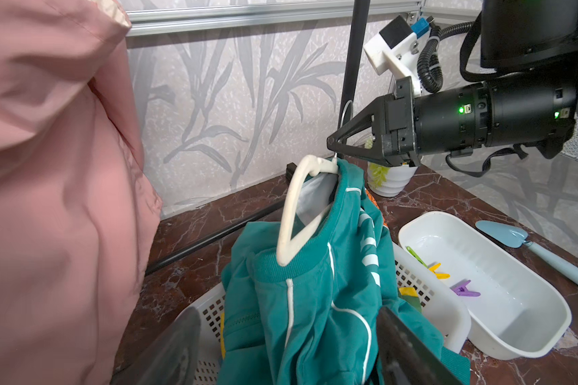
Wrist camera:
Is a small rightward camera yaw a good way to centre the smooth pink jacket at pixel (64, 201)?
no
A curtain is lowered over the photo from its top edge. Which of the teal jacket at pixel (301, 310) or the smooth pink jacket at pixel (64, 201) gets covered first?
the smooth pink jacket
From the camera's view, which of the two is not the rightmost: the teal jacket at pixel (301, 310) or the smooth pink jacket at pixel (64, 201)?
the smooth pink jacket
